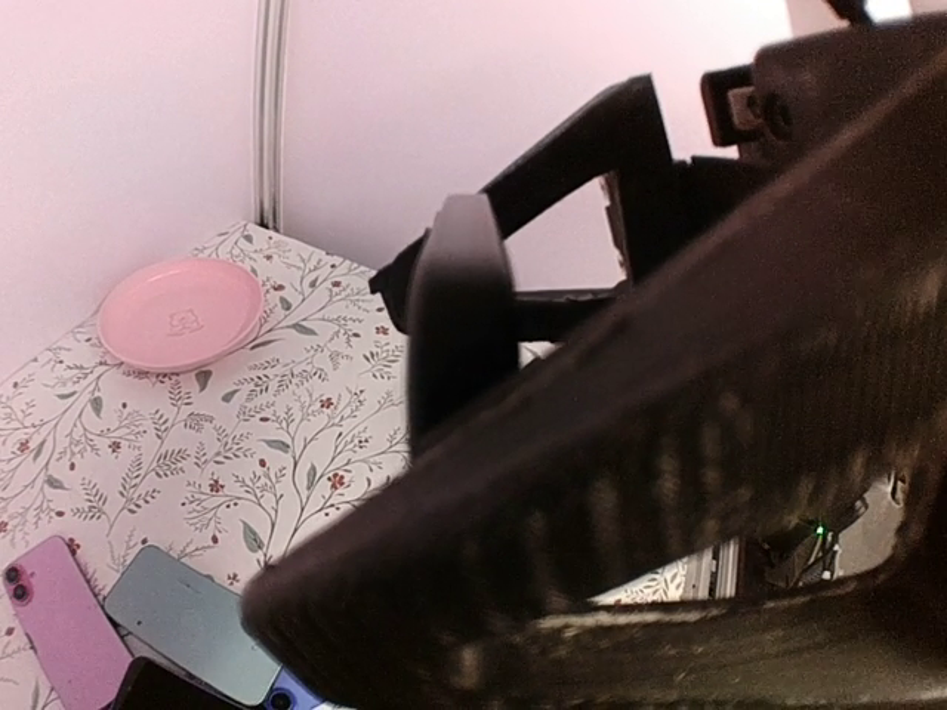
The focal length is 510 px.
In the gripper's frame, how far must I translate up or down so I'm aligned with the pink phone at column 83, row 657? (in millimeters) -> down: 212
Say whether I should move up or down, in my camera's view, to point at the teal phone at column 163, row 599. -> down
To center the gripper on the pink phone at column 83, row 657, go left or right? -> left
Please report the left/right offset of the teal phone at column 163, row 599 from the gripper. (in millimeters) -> left: 222
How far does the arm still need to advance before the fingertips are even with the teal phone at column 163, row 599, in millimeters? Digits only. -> 119
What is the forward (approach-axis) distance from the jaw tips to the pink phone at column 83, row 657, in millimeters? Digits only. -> 57
